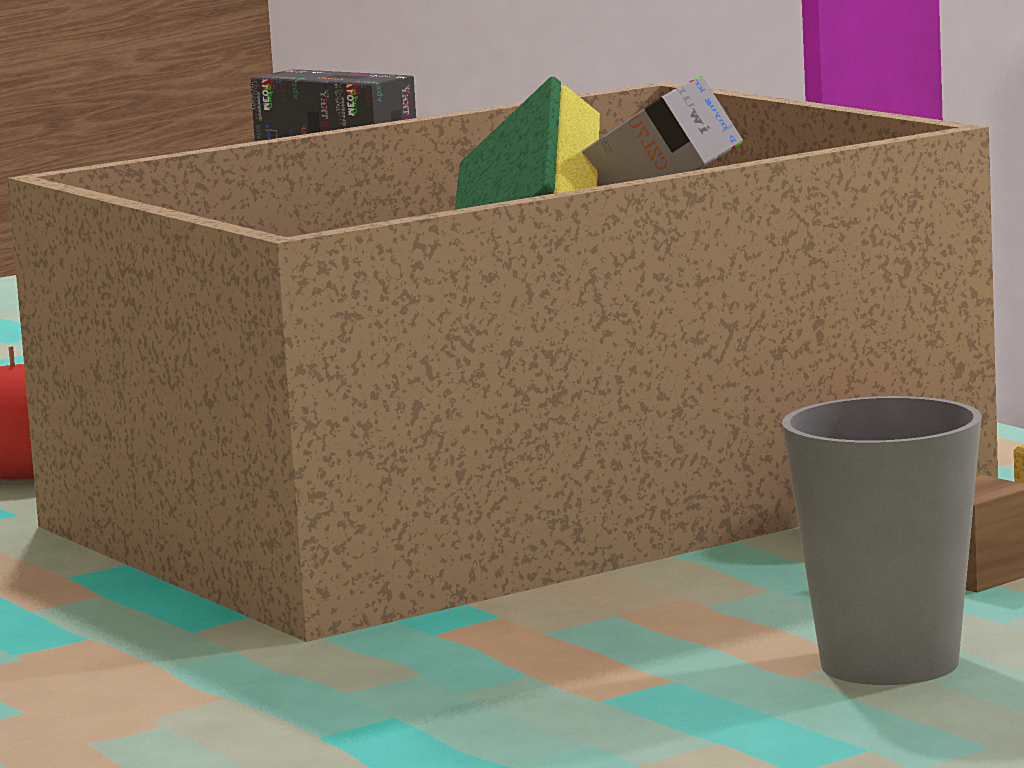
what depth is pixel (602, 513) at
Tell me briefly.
Pixel (602, 513) has a depth from the camera of 1.53 m.
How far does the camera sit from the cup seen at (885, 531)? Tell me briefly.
Along the camera's viewing axis, the cup seen at (885, 531) is 1.33 m out.
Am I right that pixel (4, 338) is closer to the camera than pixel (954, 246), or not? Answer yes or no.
no
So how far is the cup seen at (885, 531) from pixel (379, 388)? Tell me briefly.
From the cup seen at (885, 531) to pixel (379, 388) it is 0.24 m.
